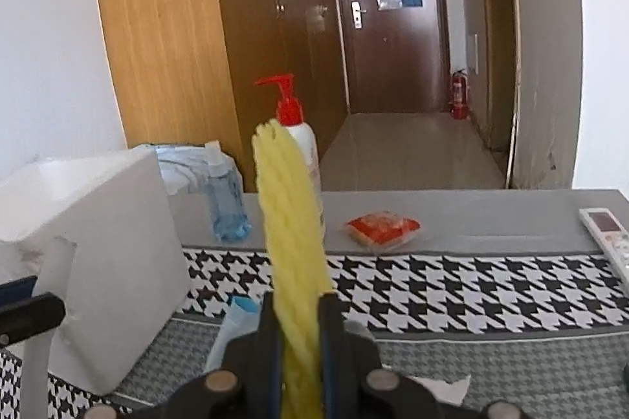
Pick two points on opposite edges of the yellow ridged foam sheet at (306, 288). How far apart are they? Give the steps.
True span ≈ 1.6 cm
Edge pixels: (273, 291), (332, 286)
Span in pixels = √((332 − 273)² + (291 − 286)²) = 59 px
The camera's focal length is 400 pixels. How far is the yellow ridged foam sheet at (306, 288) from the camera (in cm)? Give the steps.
Depth = focal length × true span ÷ span in pixels = 400 × 1.6 ÷ 59 = 10.8 cm
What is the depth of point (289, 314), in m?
0.10
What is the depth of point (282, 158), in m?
0.12
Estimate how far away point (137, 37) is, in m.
1.47
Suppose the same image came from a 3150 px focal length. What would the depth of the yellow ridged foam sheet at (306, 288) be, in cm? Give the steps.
Depth = focal length × true span ÷ span in pixels = 3150 × 1.6 ÷ 59 = 85.4 cm
